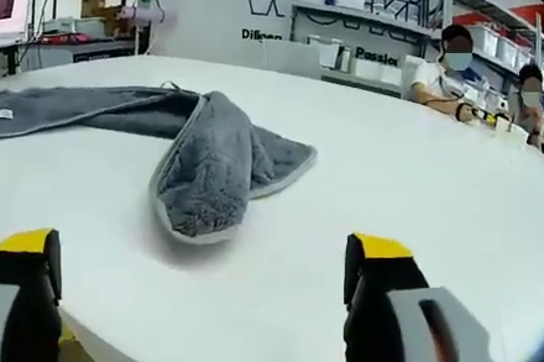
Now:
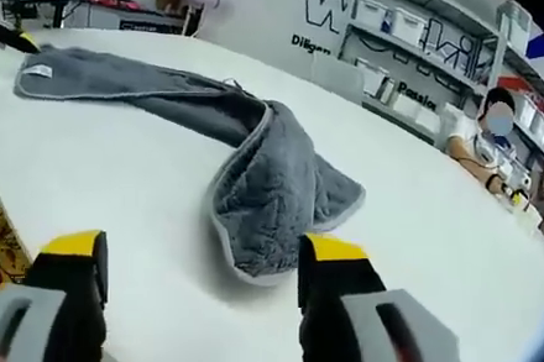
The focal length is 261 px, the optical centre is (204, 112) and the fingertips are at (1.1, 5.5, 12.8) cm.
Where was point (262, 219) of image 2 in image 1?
[194, 187]
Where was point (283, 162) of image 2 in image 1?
[211, 137]
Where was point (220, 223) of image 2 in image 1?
[161, 200]
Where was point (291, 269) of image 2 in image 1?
[229, 227]
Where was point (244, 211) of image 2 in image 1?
[180, 186]
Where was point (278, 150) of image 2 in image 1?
[206, 128]
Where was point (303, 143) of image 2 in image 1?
[235, 119]
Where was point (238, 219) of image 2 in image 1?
[174, 193]
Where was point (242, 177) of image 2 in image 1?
[177, 159]
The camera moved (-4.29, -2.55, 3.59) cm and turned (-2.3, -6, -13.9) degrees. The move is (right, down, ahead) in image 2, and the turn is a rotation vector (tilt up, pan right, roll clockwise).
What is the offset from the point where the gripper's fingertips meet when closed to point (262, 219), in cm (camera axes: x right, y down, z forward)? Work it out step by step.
Same point in image 1: (194, 187)
Lens distortion: too large to triangulate
Depth ≈ 17.5 cm
Right of the camera ≈ 4.2 cm
Down from the camera ≈ 7.8 cm
From the fingertips = (right, down, depth) - fingertips = (4.2, 7.8, 17.5) - (1.1, 5.5, 12.8) = (3.1, 2.3, 4.7) cm
Is that point where the fingertips would close? no
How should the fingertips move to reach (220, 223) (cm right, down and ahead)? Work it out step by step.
Same point in image 1: (161, 200)
Lens distortion: too large to triangulate
Depth ≈ 18.2 cm
Right of the camera ≈ 1.2 cm
Down from the camera ≈ 8.3 cm
From the fingertips = (right, down, depth) - fingertips = (1.2, 8.3, 18.2) - (1.1, 5.5, 12.8) = (0.1, 2.8, 5.4) cm
Is that point where the fingertips would close? no
